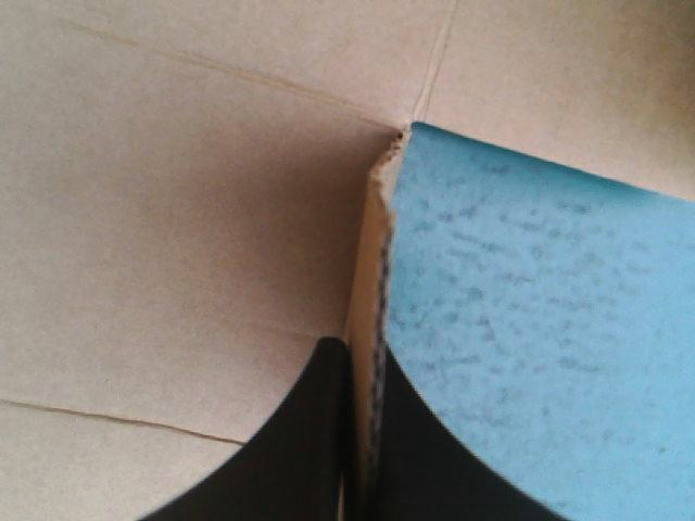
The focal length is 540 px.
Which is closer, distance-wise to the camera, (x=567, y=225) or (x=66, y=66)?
(x=66, y=66)

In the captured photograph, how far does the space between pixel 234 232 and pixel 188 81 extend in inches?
1.60

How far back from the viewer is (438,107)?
152mm

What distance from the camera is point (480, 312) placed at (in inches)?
6.52

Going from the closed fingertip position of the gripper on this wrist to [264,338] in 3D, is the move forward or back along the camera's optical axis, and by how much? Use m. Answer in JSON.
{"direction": "forward", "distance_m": 0.030}

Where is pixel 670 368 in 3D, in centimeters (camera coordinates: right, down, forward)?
(11.0, 4.5, 18.4)

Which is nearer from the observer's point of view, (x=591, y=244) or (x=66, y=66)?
(x=66, y=66)

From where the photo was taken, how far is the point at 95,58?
133 millimetres

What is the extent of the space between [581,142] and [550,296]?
0.048m

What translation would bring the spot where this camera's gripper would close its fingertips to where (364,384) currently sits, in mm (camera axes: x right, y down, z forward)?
(2, -5, -24)

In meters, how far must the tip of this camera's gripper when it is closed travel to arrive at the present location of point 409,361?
0.046

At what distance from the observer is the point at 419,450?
7.6 cm

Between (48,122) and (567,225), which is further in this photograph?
(567,225)

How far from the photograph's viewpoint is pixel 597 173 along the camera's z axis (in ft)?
0.544

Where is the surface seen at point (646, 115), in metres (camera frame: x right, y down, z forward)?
(0.092, -0.037, 0.166)

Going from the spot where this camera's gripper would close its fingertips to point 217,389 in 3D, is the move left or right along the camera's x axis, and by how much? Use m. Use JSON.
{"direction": "left", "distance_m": 0.038}

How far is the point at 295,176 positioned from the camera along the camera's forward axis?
14.7cm

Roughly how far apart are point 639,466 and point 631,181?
0.328ft

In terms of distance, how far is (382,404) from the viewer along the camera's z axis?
0.089 m

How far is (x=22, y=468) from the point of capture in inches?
5.68

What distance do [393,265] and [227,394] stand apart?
0.060 metres

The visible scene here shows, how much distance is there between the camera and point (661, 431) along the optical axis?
0.188 metres

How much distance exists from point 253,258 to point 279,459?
8.1 cm

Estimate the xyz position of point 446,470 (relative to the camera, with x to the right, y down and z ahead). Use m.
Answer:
(0.013, 0.031, 0.071)

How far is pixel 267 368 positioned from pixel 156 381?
30 millimetres
